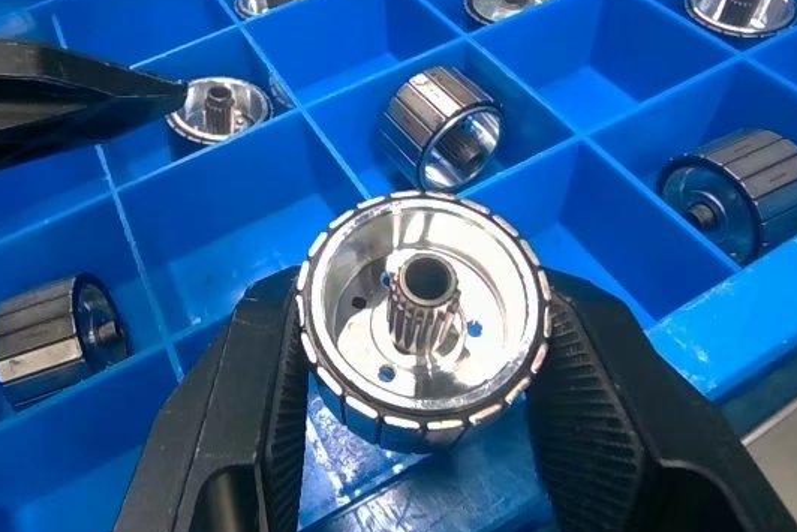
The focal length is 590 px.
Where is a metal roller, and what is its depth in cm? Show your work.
Position in the image: (421, 315)
Endpoints: (318, 380), (527, 246)
Apparent span = sqrt((527 - 318)**2 + (380 - 246)**2) = 248 px
Actual span ~ 3.5 cm
Depth = focal length * actual span / apparent span = 590 * 3.5 / 248 = 8.3 cm
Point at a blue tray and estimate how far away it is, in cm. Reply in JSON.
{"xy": [710, 324], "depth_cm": 9.7}
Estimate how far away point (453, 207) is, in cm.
9.0
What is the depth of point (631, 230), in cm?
14.5
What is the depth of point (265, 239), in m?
0.184
